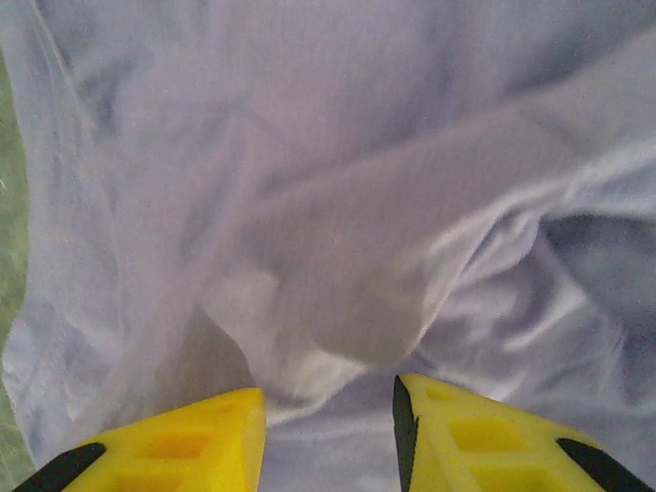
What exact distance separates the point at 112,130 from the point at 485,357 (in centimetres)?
15.3

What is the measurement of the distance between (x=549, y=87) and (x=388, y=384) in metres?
0.099

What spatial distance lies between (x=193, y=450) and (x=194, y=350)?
0.085m

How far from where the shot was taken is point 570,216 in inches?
4.23

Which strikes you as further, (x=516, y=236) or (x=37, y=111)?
(x=37, y=111)

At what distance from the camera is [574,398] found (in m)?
0.115

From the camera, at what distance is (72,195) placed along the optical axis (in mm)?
163

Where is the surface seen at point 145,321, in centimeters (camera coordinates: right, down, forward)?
(-7.2, 3.0, 16.2)

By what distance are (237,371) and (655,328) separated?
0.427 feet

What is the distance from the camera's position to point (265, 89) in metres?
0.129

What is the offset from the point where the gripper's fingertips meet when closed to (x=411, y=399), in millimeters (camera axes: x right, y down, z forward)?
(16, -5, -16)

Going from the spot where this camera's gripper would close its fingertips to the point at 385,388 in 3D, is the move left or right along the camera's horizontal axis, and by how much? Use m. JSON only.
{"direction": "right", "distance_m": 0.020}

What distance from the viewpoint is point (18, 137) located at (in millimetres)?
168

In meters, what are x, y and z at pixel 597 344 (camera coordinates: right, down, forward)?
(0.076, 0.027, 0.111)

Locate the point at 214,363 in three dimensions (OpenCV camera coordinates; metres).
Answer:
(-0.041, 0.044, 0.151)

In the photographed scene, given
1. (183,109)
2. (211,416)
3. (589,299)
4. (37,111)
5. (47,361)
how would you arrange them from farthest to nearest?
(47,361), (37,111), (183,109), (589,299), (211,416)

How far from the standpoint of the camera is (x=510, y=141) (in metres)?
0.109

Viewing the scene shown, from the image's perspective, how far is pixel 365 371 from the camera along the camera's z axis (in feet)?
0.440

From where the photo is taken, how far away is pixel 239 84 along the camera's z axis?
0.432 ft

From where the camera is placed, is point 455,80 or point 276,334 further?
point 276,334

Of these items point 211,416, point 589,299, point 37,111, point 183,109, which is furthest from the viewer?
point 37,111

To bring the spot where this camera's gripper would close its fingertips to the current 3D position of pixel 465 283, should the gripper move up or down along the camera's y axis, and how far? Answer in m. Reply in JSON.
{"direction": "up", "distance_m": 0.024}

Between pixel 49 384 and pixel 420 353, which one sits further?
pixel 49 384

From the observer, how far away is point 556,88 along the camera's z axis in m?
0.104

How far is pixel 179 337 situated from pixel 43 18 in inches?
5.21

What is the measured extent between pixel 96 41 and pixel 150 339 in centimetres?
11.4

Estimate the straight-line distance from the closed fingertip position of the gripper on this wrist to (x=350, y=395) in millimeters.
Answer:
48
